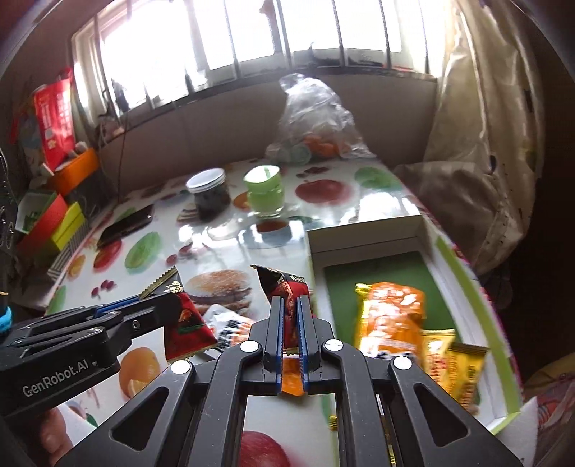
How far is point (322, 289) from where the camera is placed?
0.714 ft

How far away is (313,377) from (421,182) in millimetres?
597

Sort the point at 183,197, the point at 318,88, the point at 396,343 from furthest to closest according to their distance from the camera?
the point at 183,197, the point at 318,88, the point at 396,343

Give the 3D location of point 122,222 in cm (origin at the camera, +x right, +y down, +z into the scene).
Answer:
(-37.8, -5.0, 40.3)

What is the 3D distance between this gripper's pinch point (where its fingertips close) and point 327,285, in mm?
100

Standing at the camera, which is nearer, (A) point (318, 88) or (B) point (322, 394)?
(B) point (322, 394)

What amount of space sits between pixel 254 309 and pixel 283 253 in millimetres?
83

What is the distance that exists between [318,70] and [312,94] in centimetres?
17.8

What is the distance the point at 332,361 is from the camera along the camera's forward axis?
0.07 metres

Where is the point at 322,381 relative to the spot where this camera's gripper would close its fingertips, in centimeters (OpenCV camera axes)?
(1.1, 1.0, -6.5)

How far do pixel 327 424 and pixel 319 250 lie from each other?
0.592 ft

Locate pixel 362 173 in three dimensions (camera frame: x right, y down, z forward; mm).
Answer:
(145, -137, 394)

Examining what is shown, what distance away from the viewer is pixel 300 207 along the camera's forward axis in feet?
1.12

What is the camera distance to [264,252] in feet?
0.91

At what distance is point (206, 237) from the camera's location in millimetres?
322

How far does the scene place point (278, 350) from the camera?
7.7 cm

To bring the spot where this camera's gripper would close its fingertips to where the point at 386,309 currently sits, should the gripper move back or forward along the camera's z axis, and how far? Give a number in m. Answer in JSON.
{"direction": "forward", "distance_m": 0.031}

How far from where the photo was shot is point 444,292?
182mm

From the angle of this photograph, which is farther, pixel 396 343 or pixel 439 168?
pixel 439 168

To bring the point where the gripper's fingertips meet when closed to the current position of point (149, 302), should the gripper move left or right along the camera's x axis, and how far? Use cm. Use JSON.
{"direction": "left", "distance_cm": 7.9}

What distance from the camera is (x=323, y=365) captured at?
0.07 m

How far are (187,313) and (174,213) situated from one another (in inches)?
13.09

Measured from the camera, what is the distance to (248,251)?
0.28 meters

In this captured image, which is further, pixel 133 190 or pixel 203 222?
pixel 133 190

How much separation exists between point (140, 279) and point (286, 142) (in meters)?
0.40

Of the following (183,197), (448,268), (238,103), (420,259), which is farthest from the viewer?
(238,103)

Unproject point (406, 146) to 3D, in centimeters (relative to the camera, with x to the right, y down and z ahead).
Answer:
(35.9, -29.5, 54.9)
